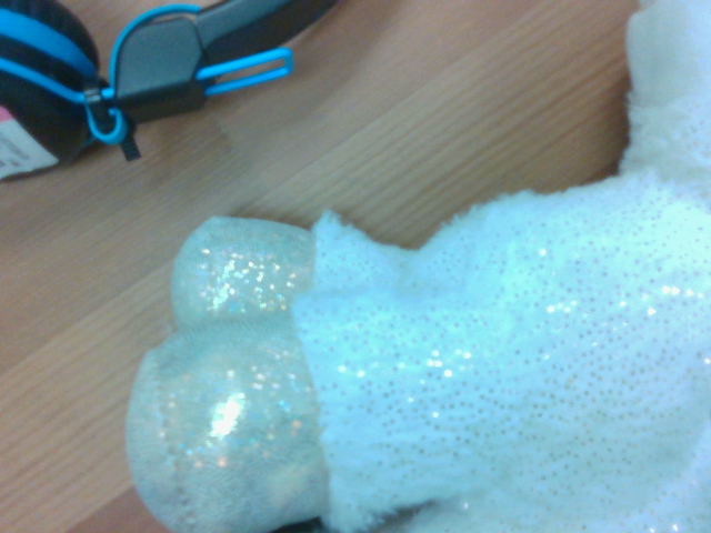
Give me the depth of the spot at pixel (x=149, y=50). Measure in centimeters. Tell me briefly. Seen from the camera, the spot at pixel (x=149, y=50) lies at a depth of 18.0 cm.
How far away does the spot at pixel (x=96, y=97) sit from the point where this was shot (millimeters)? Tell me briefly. The z-distance from the camera to the spot at pixel (x=96, y=97) is 178 mm.
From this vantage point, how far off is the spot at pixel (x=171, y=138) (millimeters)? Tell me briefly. Measured from the camera, the spot at pixel (x=171, y=138) is 224 mm away.
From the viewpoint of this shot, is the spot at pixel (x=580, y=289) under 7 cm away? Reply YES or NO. NO
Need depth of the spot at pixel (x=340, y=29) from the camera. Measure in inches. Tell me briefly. In this image, the depth of the spot at pixel (x=340, y=29) is roughly 8.6 in.
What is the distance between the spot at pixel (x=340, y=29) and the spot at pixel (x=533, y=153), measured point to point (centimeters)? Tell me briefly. distance from the spot at pixel (x=340, y=29) to the spot at pixel (x=533, y=153) is roughly 7.4 cm
